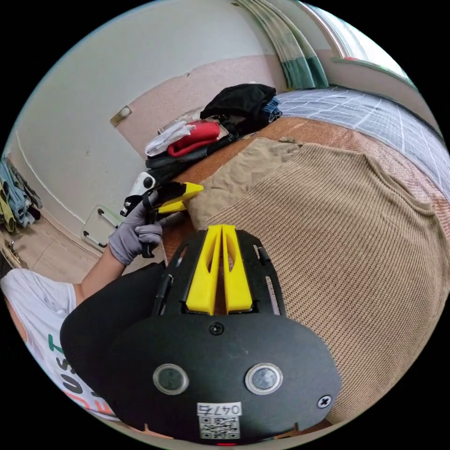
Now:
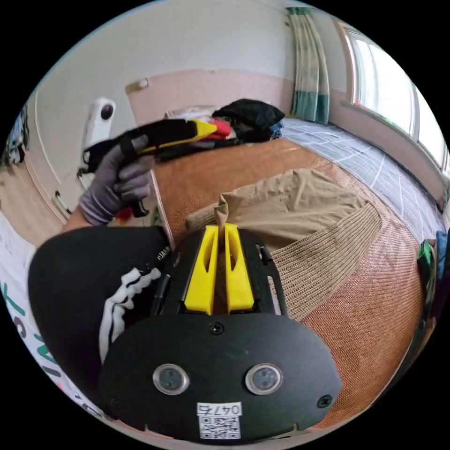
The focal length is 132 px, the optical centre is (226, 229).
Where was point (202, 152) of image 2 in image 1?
[196, 164]
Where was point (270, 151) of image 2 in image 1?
[272, 136]
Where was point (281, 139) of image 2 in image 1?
[283, 118]
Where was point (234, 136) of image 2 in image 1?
[226, 133]
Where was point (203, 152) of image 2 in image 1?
[197, 163]
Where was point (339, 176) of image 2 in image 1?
[364, 146]
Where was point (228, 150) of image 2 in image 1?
[223, 152]
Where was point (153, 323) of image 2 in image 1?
on the gripper
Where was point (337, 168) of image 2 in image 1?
[358, 136]
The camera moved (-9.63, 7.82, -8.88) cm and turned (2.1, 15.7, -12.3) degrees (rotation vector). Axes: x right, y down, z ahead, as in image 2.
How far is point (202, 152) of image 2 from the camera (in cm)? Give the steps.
Match in image 1: (196, 164)
Lens distortion: too large to triangulate
Estimated depth: about 64.0 cm
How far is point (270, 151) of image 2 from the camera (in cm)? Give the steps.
Match in image 1: (272, 136)
Lens distortion: too large to triangulate
Estimated depth: about 61.0 cm
